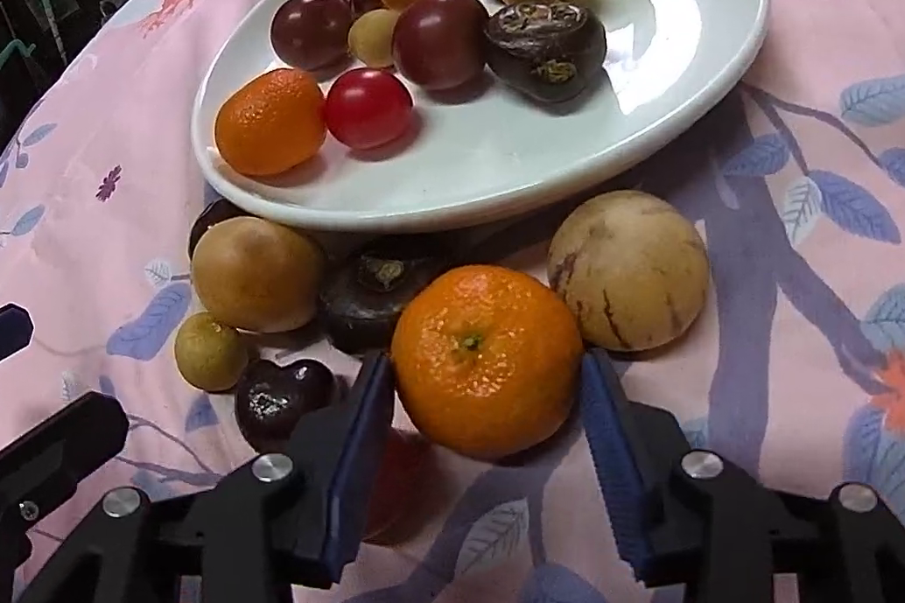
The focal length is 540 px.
If the pale beige round fruit at (629, 272) were slid straight toward the round orange mandarin at (487, 362), would it move right or left across the image?
[A] left
[B] right
A
If the photo is rotated 180 degrees, on which side of the pale beige round fruit at (629, 272) does the round orange mandarin at (487, 362) appear, left or right?
[A] left
[B] right
B
Suppose a toy car drives from the white oval plate at (682, 78) straight to the photo's right side. Does it have to cross the middle of the photo?
[A] no
[B] yes
A
